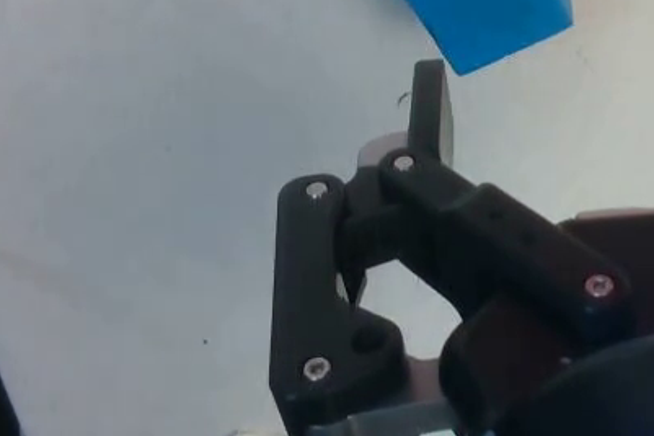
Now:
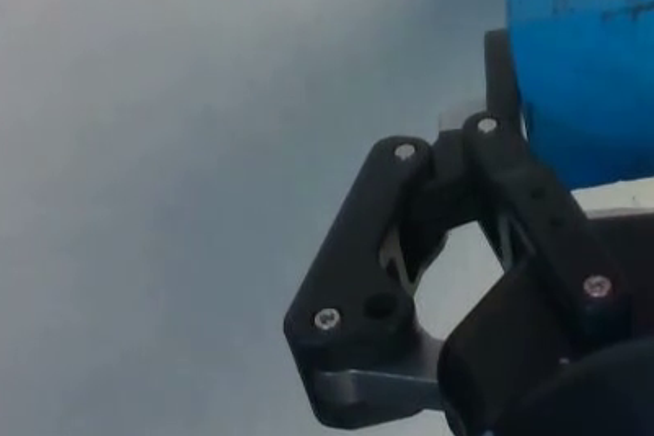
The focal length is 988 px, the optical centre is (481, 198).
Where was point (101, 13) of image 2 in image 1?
out of view
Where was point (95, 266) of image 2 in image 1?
[118, 127]
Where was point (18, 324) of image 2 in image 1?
[62, 178]
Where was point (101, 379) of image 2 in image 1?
[137, 222]
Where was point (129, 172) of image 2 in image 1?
[136, 46]
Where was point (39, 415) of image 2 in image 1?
[90, 253]
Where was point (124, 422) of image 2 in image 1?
[161, 256]
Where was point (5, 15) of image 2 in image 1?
out of view
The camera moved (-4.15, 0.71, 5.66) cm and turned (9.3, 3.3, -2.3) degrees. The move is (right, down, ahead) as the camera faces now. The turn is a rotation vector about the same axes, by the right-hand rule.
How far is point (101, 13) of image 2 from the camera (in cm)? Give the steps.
In image 1: out of view, so can't triangulate
Estimated depth ~ 32.7 cm
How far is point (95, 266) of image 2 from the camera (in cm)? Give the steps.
In image 1: (118, 127)
Lens distortion: small
Without the rotation = (118, 127) rotated by (-9.3, -3.3, 2.3) degrees = (52, 272)
Disparity in x = 52 - 95 = -43 px
Pixels from centre = 52 - 481 = -429 px
Depth = (focal length * move right - pixels from centre * move ahead) / disparity = (988 * (-4.15) - (-429) * 5.66) / (-43) = (-4100.2 - (-2428.14)) / (-43) = -1672.06 / (-43) = 38.9 cm
